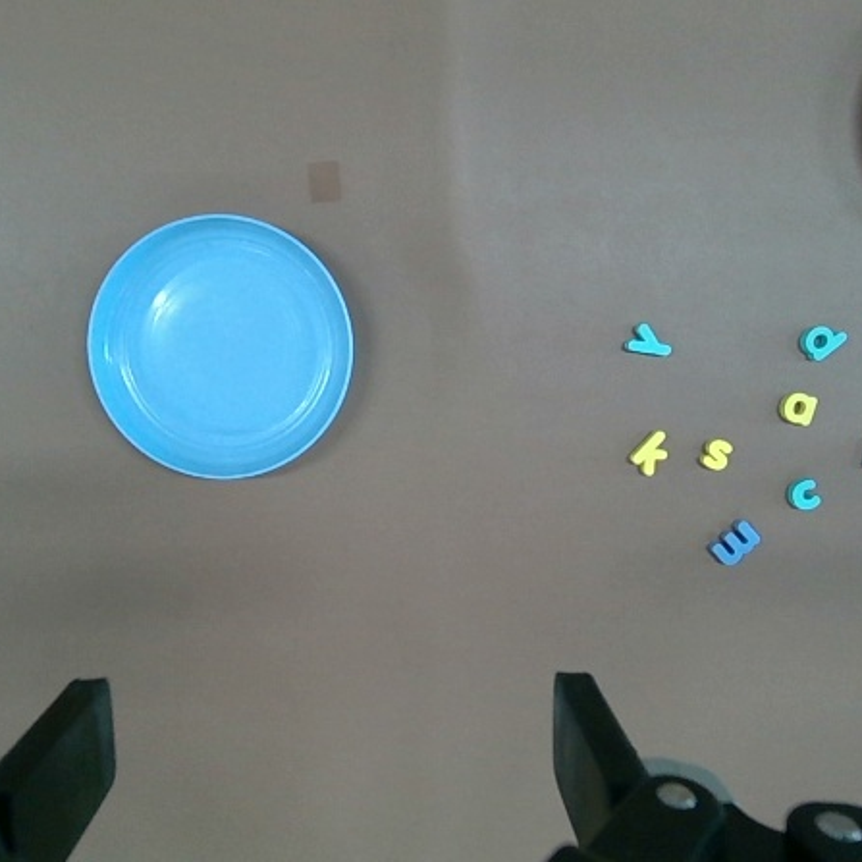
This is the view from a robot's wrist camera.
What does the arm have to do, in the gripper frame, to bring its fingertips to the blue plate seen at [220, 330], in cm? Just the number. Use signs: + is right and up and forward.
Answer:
[-11.6, 8.5, 42.1]
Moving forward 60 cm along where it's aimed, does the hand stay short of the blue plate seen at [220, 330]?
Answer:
no
